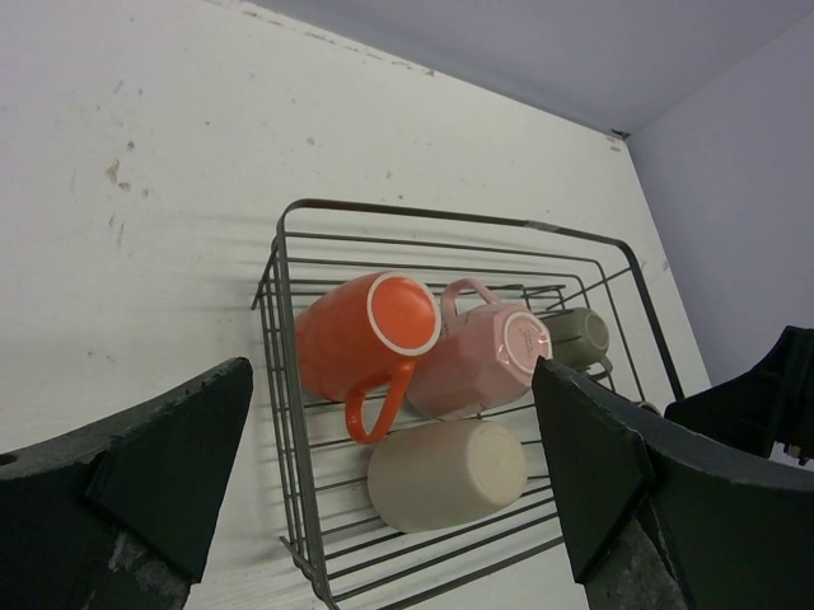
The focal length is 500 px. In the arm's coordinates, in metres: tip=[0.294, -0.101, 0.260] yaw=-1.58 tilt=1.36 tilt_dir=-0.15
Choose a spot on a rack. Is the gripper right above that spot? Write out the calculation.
Rack: pixel (360, 564)
Spot straight below the gripper: (202, 487)
Gap right in the picture ~ 0.123 m
Gap up in the picture ~ -0.047 m
Picture right, in the arm's axes = (cos(yaw), sin(yaw)) = (cos(-1.58), sin(-1.58)) = (-0.009, -1.000)
Picture up, in the arm's axes = (-sin(yaw), cos(yaw)) = (1.000, -0.009)
Move = gap right * picture right + gap up * picture up = 0.123 * (-0.009, -1.000) + (-0.047) * (1.000, -0.009) = (-0.048, -0.123) m
Target = tip + move = (0.294, -0.101) + (-0.048, -0.123) = (0.246, -0.224) m
Distance to move = sqrt((-0.048)**2 + (-0.123)**2) = 0.132 m
Lined up (within 0.02 m)? 0.132 >= 0.02, so no
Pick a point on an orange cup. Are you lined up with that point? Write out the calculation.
Orange cup: pixel (363, 333)
Spot straight below the gripper: (202, 487)
Gap right in the picture ~ 0.055 m
Gap up in the picture ~ 0.083 m
Picture right, in the arm's axes = (cos(yaw), sin(yaw)) = (cos(-1.58), sin(-1.58)) = (-0.009, -1.000)
Picture up, in the arm's axes = (-sin(yaw), cos(yaw)) = (1.000, -0.009)
Move = gap right * picture right + gap up * picture up = 0.055 * (-0.009, -1.000) + 0.083 * (1.000, -0.009) = (0.083, -0.056) m
Target = tip + move = (0.294, -0.101) + (0.083, -0.056) = (0.377, -0.157) m
Distance to move = sqrt(0.083**2 + (-0.056)**2) = 0.100 m
Lined up (within 0.02 m)? 0.100 >= 0.02, so no
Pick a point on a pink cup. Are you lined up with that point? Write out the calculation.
Pink cup: pixel (478, 367)
Spot straight below the gripper: (202, 487)
Gap right in the picture ~ 0.149 m
Gap up in the picture ~ 0.078 m
Picture right, in the arm's axes = (cos(yaw), sin(yaw)) = (cos(-1.58), sin(-1.58)) = (-0.009, -1.000)
Picture up, in the arm's axes = (-sin(yaw), cos(yaw)) = (1.000, -0.009)
Move = gap right * picture right + gap up * picture up = 0.149 * (-0.009, -1.000) + 0.078 * (1.000, -0.009) = (0.077, -0.150) m
Target = tip + move = (0.294, -0.101) + (0.077, -0.150) = (0.371, -0.251) m
Distance to move = sqrt(0.077**2 + (-0.150)**2) = 0.169 m
Lined up (within 0.02 m)? 0.169 >= 0.02, so no
